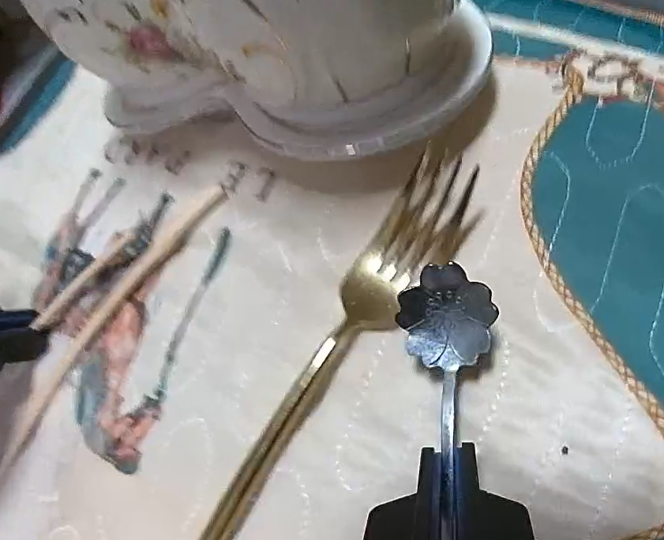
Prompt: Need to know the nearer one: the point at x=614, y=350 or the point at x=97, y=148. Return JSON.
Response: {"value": "point at x=614, y=350"}

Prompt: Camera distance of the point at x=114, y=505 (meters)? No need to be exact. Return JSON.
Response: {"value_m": 0.15}

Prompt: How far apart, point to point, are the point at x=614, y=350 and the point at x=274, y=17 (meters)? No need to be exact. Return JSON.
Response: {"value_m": 0.13}

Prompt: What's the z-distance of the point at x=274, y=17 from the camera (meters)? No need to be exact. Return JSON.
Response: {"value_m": 0.11}

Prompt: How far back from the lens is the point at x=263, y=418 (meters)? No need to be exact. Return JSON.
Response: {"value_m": 0.15}

